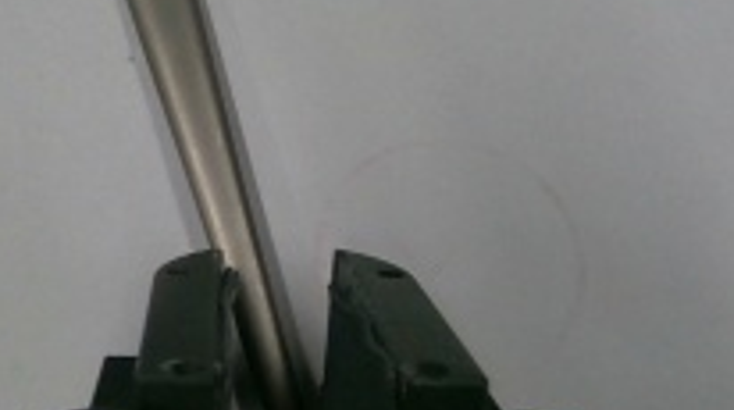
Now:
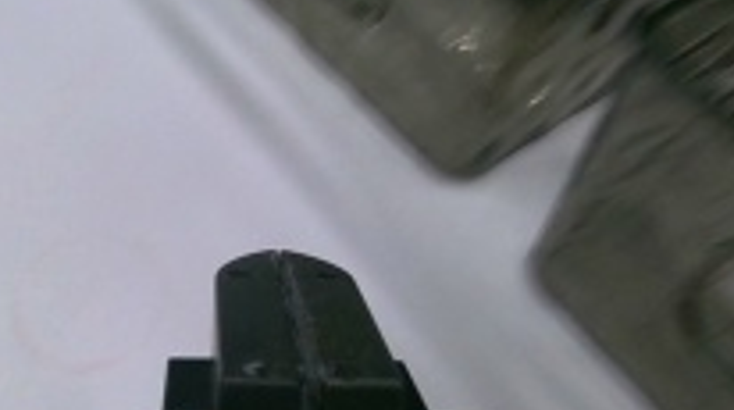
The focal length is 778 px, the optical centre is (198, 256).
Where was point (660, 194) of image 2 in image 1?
out of view
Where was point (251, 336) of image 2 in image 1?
on the gripper
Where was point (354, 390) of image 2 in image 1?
on the gripper
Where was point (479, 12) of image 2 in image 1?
out of view
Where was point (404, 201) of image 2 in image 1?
out of view
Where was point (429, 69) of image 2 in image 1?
out of view
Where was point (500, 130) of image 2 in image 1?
out of view
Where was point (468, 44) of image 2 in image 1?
out of view
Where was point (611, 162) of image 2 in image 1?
out of view
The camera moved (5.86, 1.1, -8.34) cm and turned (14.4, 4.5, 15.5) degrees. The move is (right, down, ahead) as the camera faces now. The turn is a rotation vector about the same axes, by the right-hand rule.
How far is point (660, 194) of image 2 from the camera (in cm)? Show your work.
Match in image 1: out of view, so can't triangulate
Depth by eye ≈ 13.7 cm
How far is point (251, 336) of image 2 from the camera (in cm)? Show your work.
Match in image 1: it moves with the camera, so can't triangulate
Depth by eye ≈ 8.2 cm
